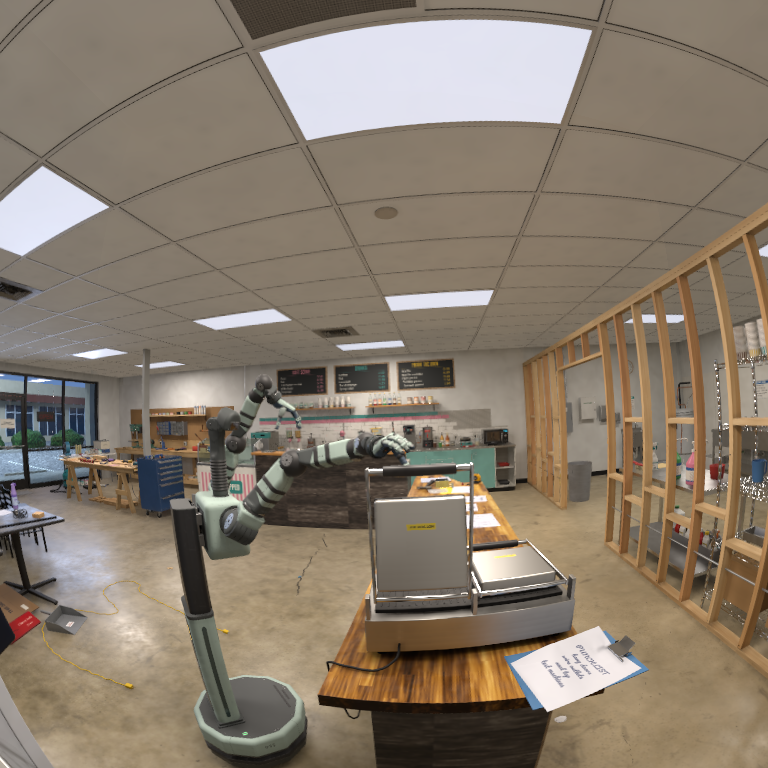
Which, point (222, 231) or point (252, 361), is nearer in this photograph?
point (222, 231)

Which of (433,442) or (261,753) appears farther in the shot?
(433,442)

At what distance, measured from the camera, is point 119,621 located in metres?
1.964

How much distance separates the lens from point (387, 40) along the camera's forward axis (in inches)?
35.00

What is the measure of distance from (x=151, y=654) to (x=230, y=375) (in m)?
7.261

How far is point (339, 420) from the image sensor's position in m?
7.858

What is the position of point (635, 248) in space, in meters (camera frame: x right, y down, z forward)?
(2.110, -1.137, 2.494)

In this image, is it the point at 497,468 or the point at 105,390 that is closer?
the point at 497,468

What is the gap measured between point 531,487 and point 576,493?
59.83 inches

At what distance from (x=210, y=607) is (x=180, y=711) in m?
0.993

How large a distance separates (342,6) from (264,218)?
5.000ft

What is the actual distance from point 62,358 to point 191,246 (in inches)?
238.39

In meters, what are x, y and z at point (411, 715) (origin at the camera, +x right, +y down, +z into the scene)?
(0.088, 1.056, 0.856)

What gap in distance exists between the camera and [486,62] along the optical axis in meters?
0.972

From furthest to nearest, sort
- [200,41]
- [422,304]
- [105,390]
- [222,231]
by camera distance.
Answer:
[105,390]
[422,304]
[222,231]
[200,41]

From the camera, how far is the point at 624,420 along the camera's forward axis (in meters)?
3.046

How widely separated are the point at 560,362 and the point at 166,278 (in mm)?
5079

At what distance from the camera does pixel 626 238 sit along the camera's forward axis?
2.342 meters

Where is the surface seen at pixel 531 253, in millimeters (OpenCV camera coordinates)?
(1215, -1075, 2782)

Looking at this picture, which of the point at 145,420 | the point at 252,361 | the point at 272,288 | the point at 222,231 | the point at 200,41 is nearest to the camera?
the point at 200,41

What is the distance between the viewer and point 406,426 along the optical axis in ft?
23.542

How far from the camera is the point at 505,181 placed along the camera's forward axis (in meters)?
1.801

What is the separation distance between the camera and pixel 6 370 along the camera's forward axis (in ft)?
16.832
